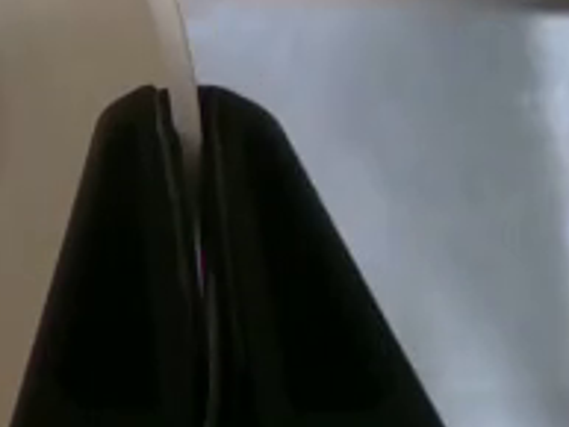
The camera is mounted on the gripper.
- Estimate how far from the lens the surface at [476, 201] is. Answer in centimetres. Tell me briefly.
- 72.8 cm from the camera.
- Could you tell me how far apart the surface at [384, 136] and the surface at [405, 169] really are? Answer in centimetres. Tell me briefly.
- About 2.8 cm, straight-line.
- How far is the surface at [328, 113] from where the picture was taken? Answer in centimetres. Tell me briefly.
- Its depth is about 71.8 cm.
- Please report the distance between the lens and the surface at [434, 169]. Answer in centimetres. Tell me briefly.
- Close to 72.5 cm.
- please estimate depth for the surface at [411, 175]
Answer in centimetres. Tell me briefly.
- It's about 72.5 cm away.
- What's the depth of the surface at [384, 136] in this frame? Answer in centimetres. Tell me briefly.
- Roughly 72.1 cm from the viewpoint.
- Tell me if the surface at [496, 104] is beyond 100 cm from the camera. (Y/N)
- N
